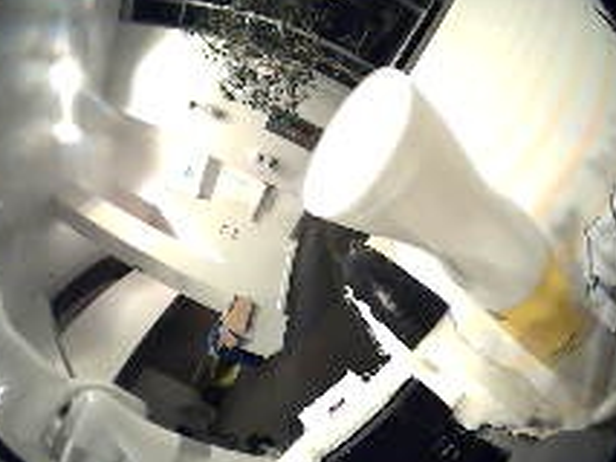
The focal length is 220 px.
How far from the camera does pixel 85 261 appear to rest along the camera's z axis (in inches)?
140.27

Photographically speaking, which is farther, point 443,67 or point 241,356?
point 241,356

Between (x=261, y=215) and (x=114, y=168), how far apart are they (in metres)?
3.287

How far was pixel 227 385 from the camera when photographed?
373.3cm

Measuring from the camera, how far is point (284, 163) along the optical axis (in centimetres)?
323.9

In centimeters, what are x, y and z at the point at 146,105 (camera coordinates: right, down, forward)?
(-256.5, -211.2, 267.1)

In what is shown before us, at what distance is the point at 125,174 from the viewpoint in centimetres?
345.2

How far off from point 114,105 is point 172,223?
8.708 feet

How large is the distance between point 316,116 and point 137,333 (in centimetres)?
511.4

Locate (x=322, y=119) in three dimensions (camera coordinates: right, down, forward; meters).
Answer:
(0.231, -1.523, 2.845)

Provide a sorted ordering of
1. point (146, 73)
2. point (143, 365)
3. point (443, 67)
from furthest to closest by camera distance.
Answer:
point (143, 365)
point (146, 73)
point (443, 67)

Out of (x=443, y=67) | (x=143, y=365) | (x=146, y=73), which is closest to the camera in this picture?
(x=443, y=67)

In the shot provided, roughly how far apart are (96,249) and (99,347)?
2.586 metres

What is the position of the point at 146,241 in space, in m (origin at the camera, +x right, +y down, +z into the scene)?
(-2.587, 0.159, 2.953)

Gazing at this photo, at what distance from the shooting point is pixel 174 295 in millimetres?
4492

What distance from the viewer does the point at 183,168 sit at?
3.438 meters

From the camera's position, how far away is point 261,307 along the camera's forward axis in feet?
9.272

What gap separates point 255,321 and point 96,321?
11.954 ft

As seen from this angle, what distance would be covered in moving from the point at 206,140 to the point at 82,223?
9.196ft

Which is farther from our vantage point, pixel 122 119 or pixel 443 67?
pixel 122 119

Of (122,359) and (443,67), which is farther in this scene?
(122,359)

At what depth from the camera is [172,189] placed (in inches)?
145.41

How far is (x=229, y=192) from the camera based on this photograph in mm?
4004
